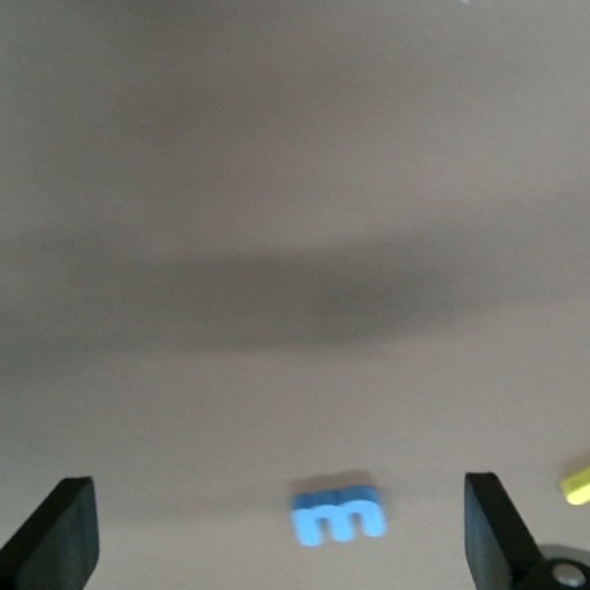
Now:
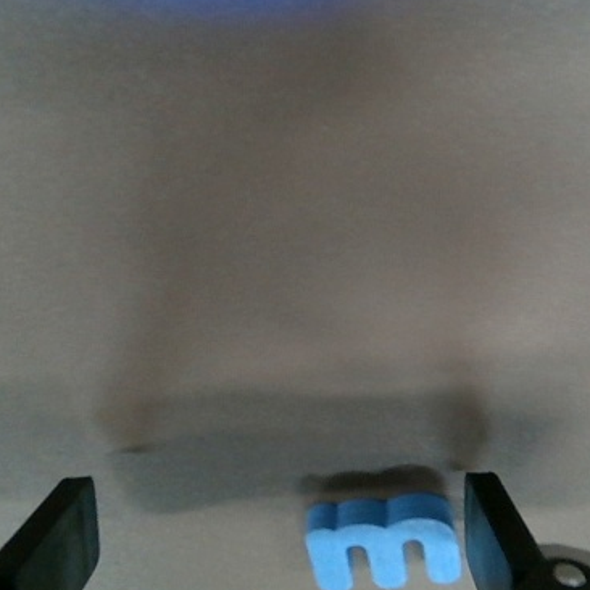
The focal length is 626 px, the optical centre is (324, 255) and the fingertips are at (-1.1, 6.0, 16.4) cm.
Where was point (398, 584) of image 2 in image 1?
[347, 538]
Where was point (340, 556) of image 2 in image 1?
[312, 524]
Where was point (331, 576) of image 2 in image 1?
[307, 536]
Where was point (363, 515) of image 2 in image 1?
[325, 499]
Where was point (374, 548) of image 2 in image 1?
[333, 518]
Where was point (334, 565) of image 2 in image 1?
[308, 529]
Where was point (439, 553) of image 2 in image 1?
[371, 519]
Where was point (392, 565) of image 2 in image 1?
[343, 527]
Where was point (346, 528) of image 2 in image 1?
[316, 507]
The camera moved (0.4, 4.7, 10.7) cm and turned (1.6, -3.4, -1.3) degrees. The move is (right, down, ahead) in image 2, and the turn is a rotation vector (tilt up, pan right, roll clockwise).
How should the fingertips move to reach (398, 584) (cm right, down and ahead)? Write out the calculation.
Same point in image 1: (347, 538)
Lens distortion: small, but the shift is too small to rely on once the turn is undone
Estimated depth ~ 15.2 cm
Right of the camera = (x - centre x) * depth / focal length = (398 - 324) * 15.2 / 626 = 1.8 cm
Down from the camera = (y - centre y) * depth / focal length = (584 - 255) * 15.2 / 626 = 8.0 cm
From the fingertips = (right, down, depth) - fingertips = (1.8, 8.0, 15.2) - (-1.1, 6.0, 16.4) = (2.9, 2.0, -1.2) cm
Is that point where the fingertips would close? no
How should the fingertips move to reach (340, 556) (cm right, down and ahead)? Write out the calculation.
Same point in image 1: (312, 524)
Lens distortion: small, but the shift is too small to rely on once the turn is undone
Estimated depth ~ 14.8 cm
Right of the camera = (x - centre x) * depth / focal length = (340 - 324) * 14.8 / 626 = 0.4 cm
Down from the camera = (y - centre y) * depth / focal length = (556 - 255) * 14.8 / 626 = 7.1 cm
From the fingertips = (right, down, depth) - fingertips = (0.4, 7.1, 14.8) - (-1.1, 6.0, 16.4) = (1.5, 1.1, -1.6) cm
Is that point where the fingertips would close? maybe
